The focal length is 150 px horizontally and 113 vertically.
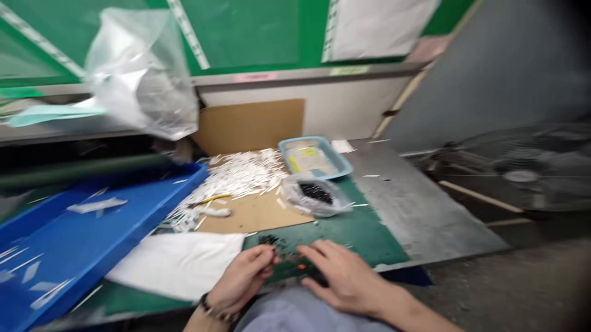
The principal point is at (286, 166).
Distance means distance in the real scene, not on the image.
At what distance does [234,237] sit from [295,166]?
37.4 centimetres

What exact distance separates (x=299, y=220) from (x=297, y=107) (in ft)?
1.60

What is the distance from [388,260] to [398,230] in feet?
0.36

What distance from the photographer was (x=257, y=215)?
18.19 inches

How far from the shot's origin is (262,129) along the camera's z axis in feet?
1.93

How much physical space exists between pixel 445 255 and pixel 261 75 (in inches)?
32.06

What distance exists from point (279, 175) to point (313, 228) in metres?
0.26

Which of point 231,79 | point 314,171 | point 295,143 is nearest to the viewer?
point 231,79

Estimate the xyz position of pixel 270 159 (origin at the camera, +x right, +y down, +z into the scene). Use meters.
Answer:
(-0.069, -0.041, 0.638)

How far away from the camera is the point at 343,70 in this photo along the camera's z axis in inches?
16.23

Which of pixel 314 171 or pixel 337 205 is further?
pixel 314 171

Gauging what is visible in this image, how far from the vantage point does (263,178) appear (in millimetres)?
563

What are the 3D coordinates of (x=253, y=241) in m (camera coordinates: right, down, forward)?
(-0.094, 0.278, 0.412)

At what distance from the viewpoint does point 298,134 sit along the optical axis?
63.8cm

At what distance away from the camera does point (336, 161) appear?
585 millimetres

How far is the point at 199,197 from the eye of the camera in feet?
1.69

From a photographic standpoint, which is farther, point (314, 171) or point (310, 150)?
point (310, 150)

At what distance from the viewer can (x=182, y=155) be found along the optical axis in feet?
1.61

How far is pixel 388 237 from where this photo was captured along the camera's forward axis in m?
0.42

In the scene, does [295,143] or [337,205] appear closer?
[337,205]

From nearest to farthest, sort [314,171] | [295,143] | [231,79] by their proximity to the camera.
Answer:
1. [231,79]
2. [314,171]
3. [295,143]

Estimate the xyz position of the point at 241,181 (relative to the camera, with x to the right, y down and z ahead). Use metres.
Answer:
(-0.172, 0.073, 0.556)

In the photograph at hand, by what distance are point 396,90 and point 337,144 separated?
0.33 meters
